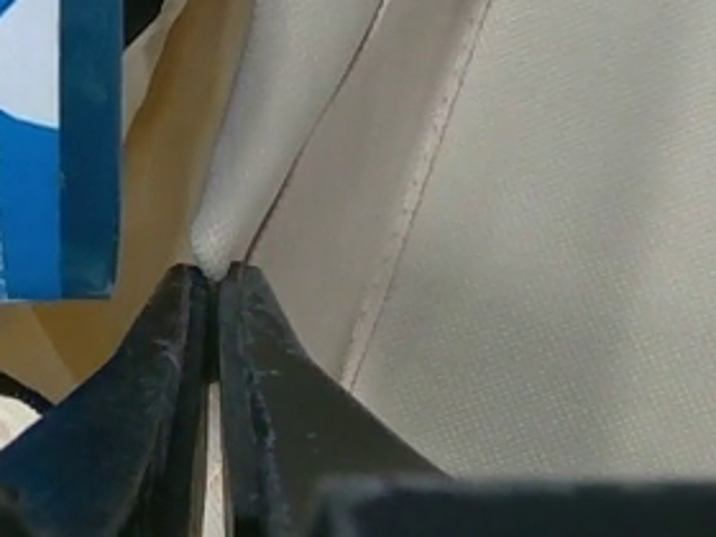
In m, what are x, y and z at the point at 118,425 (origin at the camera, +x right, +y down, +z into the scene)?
(-0.020, 0.013, 0.089)

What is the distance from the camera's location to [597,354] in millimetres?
179

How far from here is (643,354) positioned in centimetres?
17.7

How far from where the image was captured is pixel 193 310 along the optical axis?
0.408ft

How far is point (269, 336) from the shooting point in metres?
0.115

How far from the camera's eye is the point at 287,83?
153 millimetres

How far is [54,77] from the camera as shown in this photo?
0.108 meters

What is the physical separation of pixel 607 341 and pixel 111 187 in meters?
0.091

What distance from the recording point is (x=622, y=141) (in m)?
0.175

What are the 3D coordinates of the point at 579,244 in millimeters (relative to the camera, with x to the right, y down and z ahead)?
(34, -4, 178)

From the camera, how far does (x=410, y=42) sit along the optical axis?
6.83 inches

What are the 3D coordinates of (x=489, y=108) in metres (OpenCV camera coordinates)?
(0.021, -0.026, 0.180)

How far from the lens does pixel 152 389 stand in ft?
0.320
